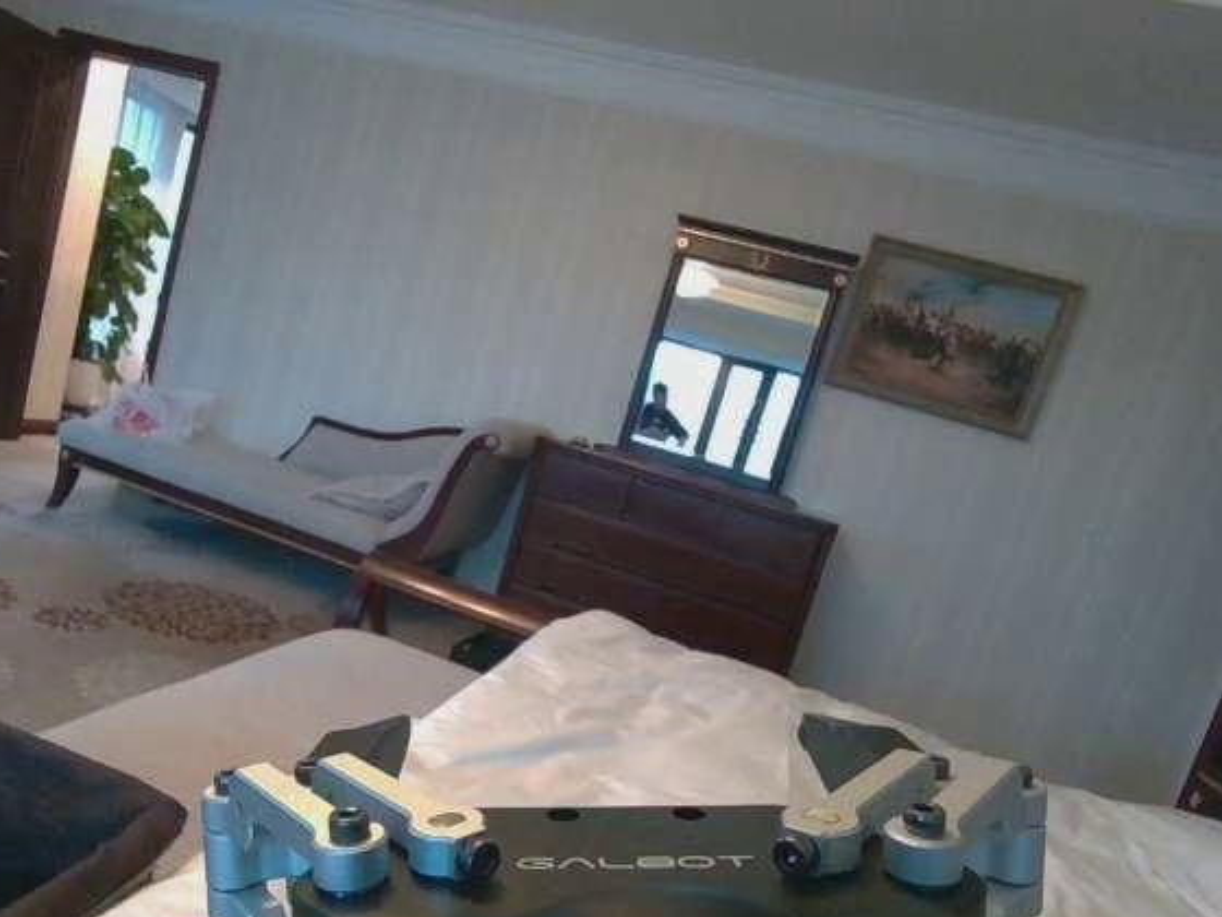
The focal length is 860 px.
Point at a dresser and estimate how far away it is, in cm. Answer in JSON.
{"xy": [712, 562], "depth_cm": 420.5}
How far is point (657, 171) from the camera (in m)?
4.70
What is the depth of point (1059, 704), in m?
4.57
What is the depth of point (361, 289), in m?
5.07
